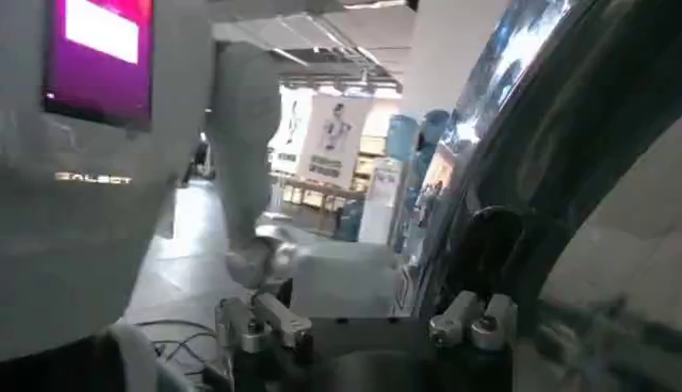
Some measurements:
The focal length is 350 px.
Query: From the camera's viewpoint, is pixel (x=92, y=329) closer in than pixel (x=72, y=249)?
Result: No.
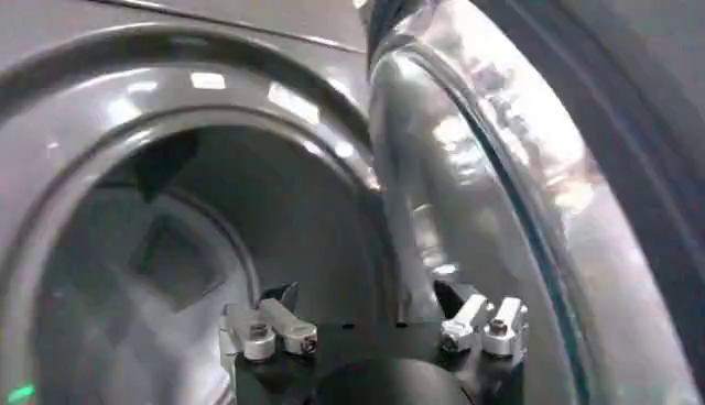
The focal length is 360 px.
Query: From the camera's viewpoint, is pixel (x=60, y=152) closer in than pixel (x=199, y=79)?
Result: Yes.
